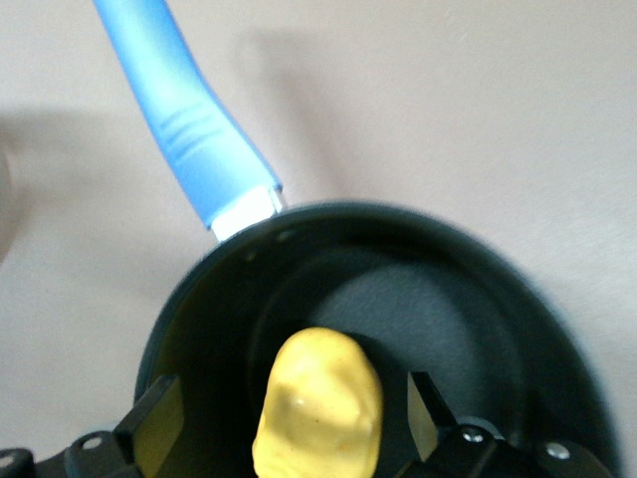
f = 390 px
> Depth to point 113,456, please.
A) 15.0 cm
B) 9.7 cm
B
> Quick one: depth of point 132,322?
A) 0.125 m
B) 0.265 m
B
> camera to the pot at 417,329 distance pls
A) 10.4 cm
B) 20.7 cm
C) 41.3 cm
B
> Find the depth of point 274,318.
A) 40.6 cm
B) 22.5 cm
B
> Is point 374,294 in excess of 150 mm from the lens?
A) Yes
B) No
A
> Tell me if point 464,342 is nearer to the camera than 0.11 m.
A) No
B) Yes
A
